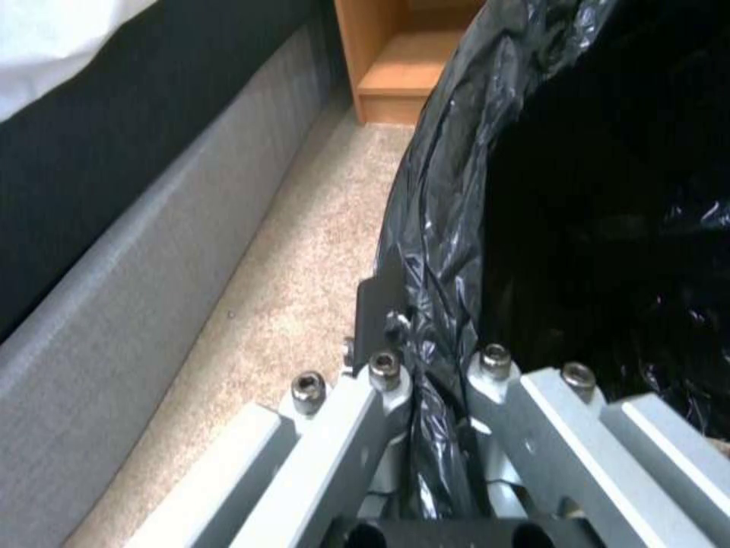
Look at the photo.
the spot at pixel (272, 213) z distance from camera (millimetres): 741
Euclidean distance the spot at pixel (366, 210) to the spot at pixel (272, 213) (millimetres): 197
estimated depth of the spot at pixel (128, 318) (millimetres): 475
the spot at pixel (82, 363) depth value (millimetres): 428
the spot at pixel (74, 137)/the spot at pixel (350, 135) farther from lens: spot at pixel (350, 135)
